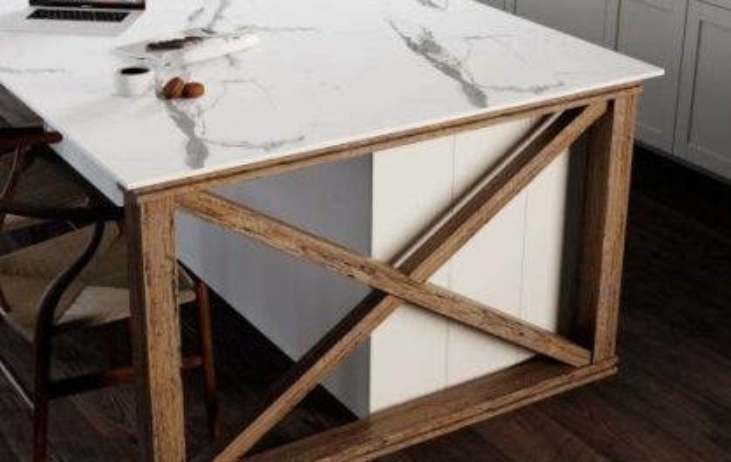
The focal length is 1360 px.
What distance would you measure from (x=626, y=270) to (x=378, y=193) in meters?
1.33

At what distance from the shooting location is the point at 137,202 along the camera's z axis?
8.54 feet

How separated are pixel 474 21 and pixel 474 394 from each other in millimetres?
996

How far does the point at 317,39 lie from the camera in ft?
11.4

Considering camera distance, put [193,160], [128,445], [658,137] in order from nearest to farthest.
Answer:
[193,160], [128,445], [658,137]

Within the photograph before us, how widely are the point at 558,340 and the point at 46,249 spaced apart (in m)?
1.28

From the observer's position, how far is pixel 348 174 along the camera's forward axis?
3.10 metres

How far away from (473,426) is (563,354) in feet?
1.04

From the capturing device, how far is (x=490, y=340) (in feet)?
11.2

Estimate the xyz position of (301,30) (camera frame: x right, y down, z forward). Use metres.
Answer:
(-0.17, -0.52, 3.54)

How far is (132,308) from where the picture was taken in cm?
276

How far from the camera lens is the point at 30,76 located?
319 cm

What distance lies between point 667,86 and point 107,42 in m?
2.12

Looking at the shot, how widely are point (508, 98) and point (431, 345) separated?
651 millimetres

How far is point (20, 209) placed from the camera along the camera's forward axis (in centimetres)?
269

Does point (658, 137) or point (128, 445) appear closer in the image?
point (128, 445)

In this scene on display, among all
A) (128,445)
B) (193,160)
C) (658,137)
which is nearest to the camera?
(193,160)

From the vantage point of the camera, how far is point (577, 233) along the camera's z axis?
3.45m

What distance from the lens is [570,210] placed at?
11.3 feet

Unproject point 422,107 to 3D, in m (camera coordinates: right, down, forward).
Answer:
(0.12, -0.27, 2.95)

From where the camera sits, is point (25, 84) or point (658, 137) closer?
point (25, 84)

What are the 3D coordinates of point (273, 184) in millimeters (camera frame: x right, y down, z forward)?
(-231, -117, 3417)
